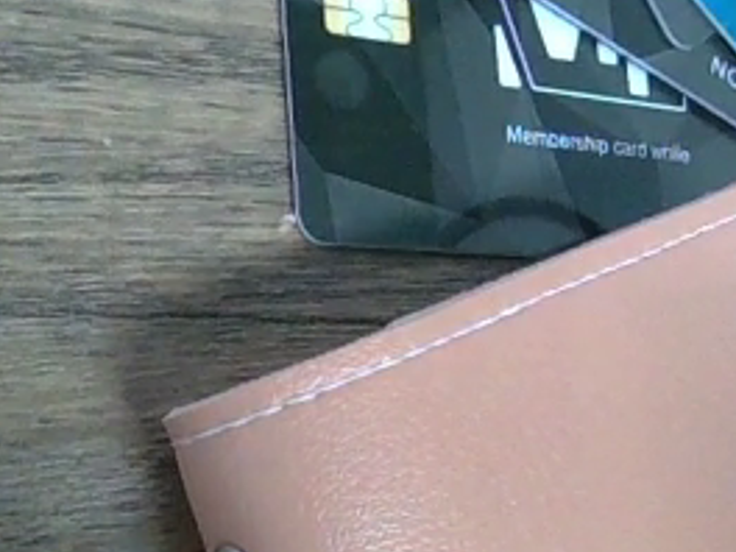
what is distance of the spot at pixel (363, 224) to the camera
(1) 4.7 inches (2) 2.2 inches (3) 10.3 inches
1
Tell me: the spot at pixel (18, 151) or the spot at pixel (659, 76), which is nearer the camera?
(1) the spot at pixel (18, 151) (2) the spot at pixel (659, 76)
1
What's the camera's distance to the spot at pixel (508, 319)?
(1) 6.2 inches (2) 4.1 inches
2
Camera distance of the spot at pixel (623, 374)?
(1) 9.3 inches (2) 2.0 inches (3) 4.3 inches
3
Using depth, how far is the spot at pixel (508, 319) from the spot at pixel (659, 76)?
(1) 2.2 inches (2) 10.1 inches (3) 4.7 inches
1
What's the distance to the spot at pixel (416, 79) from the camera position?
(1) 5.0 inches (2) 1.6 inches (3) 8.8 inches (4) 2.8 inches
1
